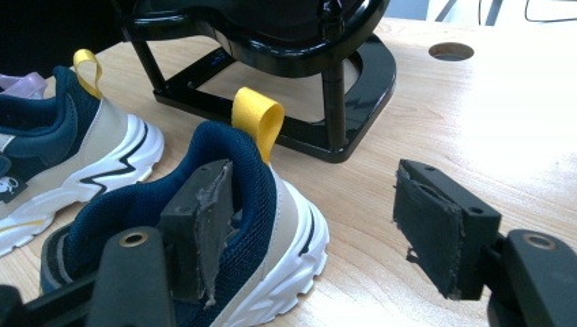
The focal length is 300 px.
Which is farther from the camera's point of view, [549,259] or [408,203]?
[408,203]

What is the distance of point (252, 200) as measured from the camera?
133mm

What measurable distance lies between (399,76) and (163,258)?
0.335 m

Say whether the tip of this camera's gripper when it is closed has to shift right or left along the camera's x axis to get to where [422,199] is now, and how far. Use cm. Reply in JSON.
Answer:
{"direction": "right", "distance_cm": 2.9}

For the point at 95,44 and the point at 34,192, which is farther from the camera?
the point at 95,44

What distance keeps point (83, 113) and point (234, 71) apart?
0.213 m

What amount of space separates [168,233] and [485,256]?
0.243 feet

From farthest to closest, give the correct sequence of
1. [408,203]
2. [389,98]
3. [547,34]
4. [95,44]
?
[95,44] → [547,34] → [389,98] → [408,203]

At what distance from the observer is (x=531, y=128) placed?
251 millimetres

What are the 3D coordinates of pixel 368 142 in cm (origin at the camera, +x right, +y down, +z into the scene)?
(7.3, -1.9, 26.8)

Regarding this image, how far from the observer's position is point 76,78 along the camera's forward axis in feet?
0.739

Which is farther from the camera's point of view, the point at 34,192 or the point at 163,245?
the point at 34,192

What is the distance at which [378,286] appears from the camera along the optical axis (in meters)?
0.179

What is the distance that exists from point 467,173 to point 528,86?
5.64 inches

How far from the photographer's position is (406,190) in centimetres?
9.2

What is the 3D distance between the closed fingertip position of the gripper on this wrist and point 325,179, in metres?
0.136

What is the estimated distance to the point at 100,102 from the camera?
24.1cm

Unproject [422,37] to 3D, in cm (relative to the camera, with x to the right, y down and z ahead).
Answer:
(17.9, -16.7, 39.1)

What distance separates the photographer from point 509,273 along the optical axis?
2.38 inches

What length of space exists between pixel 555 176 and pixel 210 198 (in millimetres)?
256

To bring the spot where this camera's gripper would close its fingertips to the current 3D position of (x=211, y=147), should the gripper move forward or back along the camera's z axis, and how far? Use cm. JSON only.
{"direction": "forward", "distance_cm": 3.4}

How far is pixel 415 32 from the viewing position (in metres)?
0.406

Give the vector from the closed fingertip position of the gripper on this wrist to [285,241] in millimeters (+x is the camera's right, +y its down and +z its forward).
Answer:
(-10, 36, 47)

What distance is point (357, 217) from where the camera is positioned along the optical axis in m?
0.216

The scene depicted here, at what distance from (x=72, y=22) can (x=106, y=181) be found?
490 mm

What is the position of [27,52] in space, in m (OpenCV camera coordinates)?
(-0.464, -0.197, 0.525)

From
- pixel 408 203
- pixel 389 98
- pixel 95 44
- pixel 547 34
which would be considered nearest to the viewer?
pixel 408 203
